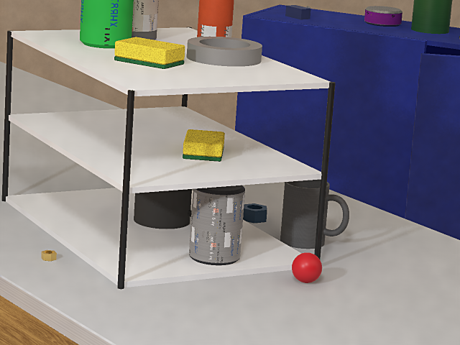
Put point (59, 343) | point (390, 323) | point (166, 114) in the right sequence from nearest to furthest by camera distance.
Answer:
point (390, 323) < point (166, 114) < point (59, 343)

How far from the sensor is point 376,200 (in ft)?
11.599

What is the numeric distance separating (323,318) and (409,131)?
1451 mm

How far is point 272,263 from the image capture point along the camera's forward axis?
2.264m

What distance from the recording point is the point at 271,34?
139.89 inches

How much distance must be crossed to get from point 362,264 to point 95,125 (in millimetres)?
473

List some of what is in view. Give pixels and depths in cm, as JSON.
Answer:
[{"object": "can", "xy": [216, 225], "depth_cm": 221.8}, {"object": "nut", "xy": [254, 213], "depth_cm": 248.1}]

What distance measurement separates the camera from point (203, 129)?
8.098 ft

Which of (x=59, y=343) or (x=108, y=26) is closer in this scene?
(x=108, y=26)

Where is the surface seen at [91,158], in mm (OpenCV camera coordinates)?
(-197, -20, 2244)

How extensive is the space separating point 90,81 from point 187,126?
345.4cm

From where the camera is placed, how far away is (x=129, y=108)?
6.797 feet

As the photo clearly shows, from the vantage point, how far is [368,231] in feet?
8.146

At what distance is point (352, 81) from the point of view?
349.9 cm

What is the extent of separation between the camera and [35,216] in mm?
2410

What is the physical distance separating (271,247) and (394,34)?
49.29 inches

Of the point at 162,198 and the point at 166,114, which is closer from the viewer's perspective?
the point at 162,198

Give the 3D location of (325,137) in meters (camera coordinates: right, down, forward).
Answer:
(0.136, -0.049, 2.234)
